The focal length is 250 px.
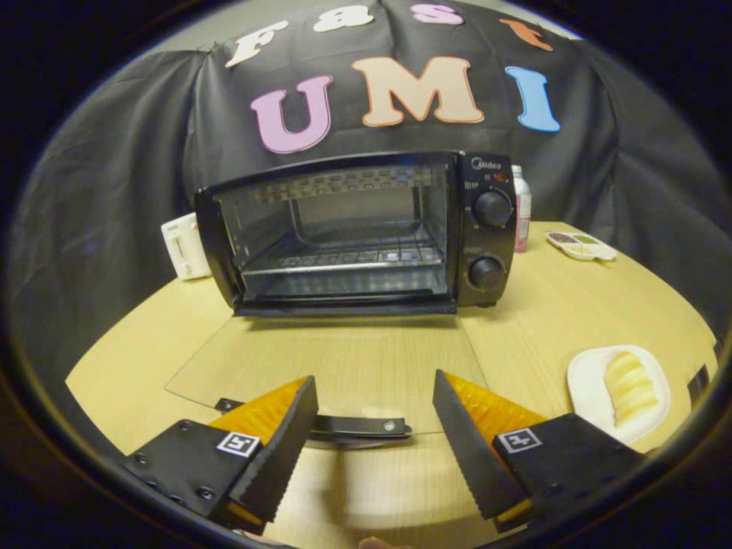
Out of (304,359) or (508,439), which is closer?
(508,439)

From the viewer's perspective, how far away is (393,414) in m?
0.18

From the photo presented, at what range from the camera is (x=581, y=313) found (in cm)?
24.5

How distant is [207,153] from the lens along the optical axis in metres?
0.70

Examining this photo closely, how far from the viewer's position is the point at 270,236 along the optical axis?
1.171ft

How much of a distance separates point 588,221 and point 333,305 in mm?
967

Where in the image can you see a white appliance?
[185,245]

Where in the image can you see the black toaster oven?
(361, 232)

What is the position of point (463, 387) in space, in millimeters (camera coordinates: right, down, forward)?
(52, 70, 114)

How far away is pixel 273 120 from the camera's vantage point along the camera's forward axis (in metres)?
0.62

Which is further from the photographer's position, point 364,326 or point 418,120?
point 418,120

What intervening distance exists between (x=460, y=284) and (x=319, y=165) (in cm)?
20.2

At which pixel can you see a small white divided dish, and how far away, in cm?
(580, 245), 41.4 cm

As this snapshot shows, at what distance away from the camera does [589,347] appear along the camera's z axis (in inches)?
7.40

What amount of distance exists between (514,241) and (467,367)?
157 mm

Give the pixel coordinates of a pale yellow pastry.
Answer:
(630, 386)

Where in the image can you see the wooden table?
[573,305]

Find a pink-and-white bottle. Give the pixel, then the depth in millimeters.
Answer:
(522, 208), 411 millimeters

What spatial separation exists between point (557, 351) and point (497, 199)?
0.646 feet

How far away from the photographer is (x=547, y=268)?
0.38 metres

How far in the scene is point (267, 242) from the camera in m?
0.35

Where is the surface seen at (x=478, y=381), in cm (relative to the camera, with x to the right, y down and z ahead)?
(10.4, 11.4, 19.5)

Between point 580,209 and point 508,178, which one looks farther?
point 580,209
